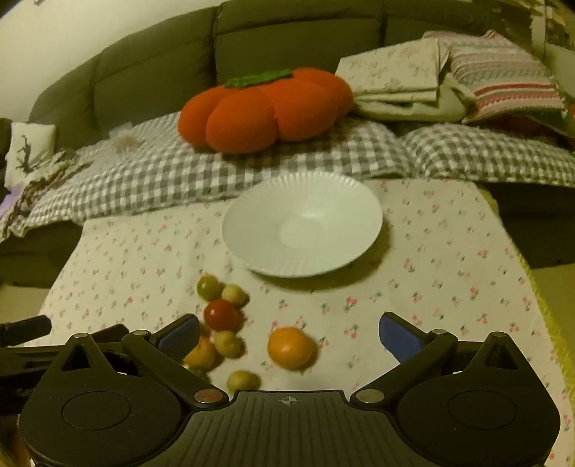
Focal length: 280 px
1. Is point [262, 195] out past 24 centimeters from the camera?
yes
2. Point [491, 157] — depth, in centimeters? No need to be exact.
about 42 centimeters
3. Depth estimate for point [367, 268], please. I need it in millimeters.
about 325 millimeters
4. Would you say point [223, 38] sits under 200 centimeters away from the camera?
yes
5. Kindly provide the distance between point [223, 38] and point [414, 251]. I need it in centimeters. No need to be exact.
about 93 centimeters
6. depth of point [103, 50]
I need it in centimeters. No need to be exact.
about 85 centimeters
